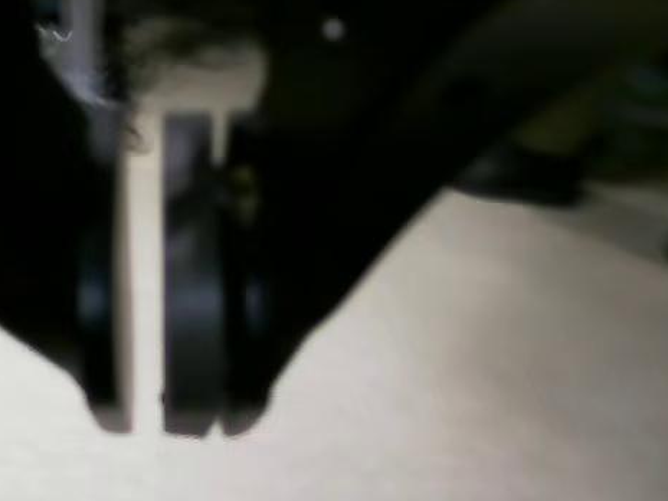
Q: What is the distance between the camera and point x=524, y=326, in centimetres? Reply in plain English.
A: The range from the camera to point x=524, y=326 is 137.8 cm.
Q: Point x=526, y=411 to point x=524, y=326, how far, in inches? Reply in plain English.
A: Straight-line distance, point x=526, y=411 to point x=524, y=326: 8.1 in.
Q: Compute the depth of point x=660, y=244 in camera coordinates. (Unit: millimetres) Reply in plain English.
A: Relative to the camera, point x=660, y=244 sits at a depth of 1701 mm.
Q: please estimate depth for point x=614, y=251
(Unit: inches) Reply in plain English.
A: Seen from the camera, point x=614, y=251 lies at a depth of 64.5 in.
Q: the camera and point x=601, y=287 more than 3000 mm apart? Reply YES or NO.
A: NO
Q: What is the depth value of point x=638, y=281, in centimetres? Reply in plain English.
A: The camera is separated from point x=638, y=281 by 157.2 cm.
